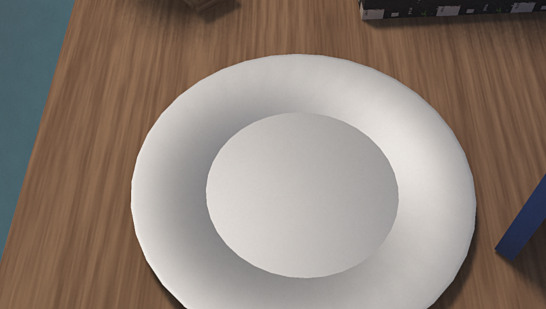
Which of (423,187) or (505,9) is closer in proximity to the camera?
(423,187)

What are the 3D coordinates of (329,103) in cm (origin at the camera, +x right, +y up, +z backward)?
(4.5, 4.0, -49.7)

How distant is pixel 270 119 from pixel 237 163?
0.05m

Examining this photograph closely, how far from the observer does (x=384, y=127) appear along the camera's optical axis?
1.585ft

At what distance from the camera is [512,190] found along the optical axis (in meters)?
0.46

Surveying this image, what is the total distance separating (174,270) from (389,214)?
0.16 m

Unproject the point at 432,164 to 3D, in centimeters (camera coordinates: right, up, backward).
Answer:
(11.7, -0.7, -46.0)

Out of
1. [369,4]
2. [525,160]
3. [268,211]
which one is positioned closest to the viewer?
[268,211]

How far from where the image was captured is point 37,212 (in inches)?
17.67

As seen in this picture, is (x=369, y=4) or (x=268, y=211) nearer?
(x=268, y=211)

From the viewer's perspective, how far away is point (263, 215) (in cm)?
44.4

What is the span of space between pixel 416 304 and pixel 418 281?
0.056ft

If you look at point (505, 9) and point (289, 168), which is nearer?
point (289, 168)

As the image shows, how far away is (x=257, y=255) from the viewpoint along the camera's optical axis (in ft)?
1.40

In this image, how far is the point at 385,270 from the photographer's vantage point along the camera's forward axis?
41.5 cm

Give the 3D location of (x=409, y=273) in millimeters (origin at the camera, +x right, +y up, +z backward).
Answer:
(90, -79, -411)

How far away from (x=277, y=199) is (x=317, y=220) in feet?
0.11

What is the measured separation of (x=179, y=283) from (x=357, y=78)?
218 mm

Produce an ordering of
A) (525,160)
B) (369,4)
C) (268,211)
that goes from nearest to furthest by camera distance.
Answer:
(268,211), (525,160), (369,4)

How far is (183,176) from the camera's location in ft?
1.50

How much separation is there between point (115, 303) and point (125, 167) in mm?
107

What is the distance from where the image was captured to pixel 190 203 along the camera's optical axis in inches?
17.52

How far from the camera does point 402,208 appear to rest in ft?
1.46
